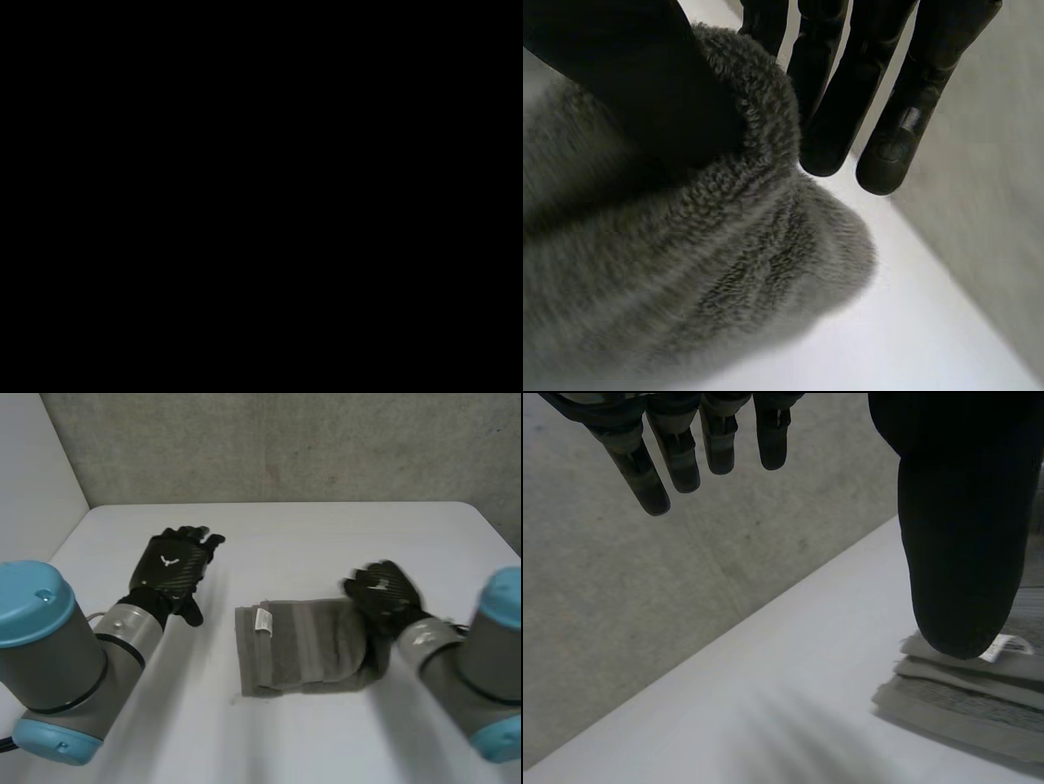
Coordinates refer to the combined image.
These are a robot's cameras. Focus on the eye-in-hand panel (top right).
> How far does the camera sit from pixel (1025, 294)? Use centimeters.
Somewhere near 58.3 cm.
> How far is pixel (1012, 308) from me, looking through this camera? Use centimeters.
Its depth is about 59.3 cm.
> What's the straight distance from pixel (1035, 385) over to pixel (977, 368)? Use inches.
That's roughly 8.7 in.
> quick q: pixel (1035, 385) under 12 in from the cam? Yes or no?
no
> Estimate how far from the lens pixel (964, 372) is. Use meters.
Maybe 0.404 m.
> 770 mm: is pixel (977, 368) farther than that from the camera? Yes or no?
no
